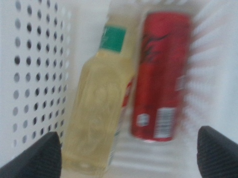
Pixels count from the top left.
range the point at (177, 14) to the tea bottle @ (97, 113) (inches): 5.3
closer to viewer the point at (20, 98) vs the point at (233, 85): point at (20, 98)
the tea bottle @ (97, 113) camera distance (inches): 9.2
the point at (14, 134) range from camera (inches): 8.2
the point at (185, 17) depth (inches): 9.3
distance the point at (20, 98) to the red can @ (161, 79) (inches): 5.6
